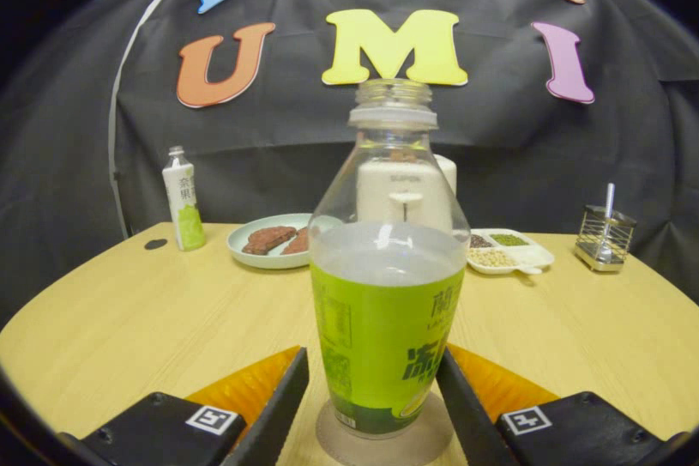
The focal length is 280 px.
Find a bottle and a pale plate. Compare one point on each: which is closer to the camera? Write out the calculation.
Bottle: at (389, 233), depth ≈ 8.9 cm
Pale plate: at (271, 260), depth ≈ 36.1 cm
Compare the depths: 8.9 < 36.1
Answer: bottle
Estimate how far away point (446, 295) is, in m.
0.09
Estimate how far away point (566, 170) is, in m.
0.54
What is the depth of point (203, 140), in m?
0.54
